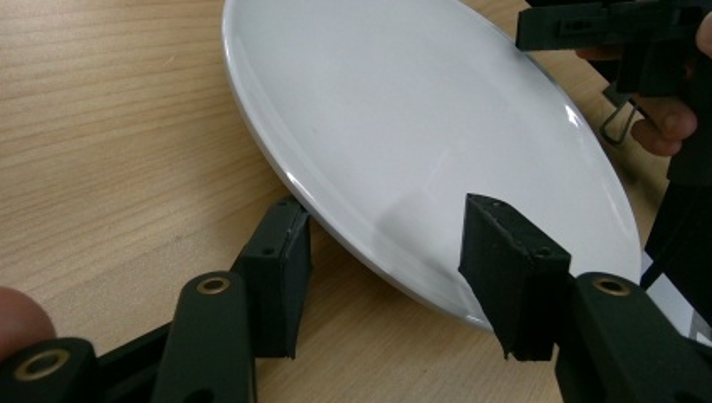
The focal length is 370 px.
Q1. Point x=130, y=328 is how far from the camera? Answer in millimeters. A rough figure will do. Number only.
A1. 97

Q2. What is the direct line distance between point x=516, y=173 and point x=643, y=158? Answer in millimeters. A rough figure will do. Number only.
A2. 199

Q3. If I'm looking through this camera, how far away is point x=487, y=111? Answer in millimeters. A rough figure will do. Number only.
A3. 209

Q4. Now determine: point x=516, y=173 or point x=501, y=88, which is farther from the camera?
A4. point x=501, y=88

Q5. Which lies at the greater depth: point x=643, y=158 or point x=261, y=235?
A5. point x=643, y=158

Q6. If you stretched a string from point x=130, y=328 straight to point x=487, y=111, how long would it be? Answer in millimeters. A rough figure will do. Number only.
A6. 196

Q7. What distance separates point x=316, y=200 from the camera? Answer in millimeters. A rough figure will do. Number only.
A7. 91

